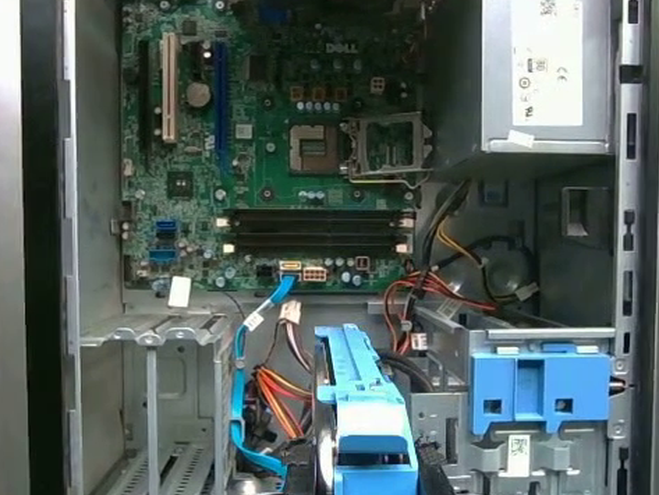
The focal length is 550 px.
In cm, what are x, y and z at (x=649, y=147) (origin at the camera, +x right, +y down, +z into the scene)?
(18.4, -5.8, 31.7)

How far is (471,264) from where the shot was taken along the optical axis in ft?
1.576

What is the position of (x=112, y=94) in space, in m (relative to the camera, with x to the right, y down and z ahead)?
(-0.173, -0.122, 0.440)

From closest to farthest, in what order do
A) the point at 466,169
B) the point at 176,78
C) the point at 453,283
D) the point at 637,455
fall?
1. the point at 637,455
2. the point at 466,169
3. the point at 176,78
4. the point at 453,283

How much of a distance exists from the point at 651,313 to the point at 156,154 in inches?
14.73

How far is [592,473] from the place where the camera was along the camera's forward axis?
32.8 cm

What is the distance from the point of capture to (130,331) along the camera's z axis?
0.317 meters

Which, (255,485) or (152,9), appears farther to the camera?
(152,9)

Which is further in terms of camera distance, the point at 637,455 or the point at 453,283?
the point at 453,283

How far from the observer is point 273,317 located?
1.532 ft

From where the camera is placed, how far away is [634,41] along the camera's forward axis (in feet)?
1.054

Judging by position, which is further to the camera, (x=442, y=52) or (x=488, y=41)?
(x=442, y=52)

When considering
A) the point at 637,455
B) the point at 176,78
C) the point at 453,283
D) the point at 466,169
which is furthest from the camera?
the point at 453,283

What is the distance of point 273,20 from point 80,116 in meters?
0.175

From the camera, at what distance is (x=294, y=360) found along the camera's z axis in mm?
464

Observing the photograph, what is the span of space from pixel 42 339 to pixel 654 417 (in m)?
0.352

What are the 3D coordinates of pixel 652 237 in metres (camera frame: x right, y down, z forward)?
(0.187, -0.006, 0.318)

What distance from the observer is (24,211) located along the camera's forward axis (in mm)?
296

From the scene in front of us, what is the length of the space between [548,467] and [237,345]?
22.3 cm

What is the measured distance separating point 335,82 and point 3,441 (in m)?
0.417

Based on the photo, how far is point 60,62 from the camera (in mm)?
301

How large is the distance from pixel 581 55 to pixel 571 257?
0.142 m

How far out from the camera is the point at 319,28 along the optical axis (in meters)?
0.458
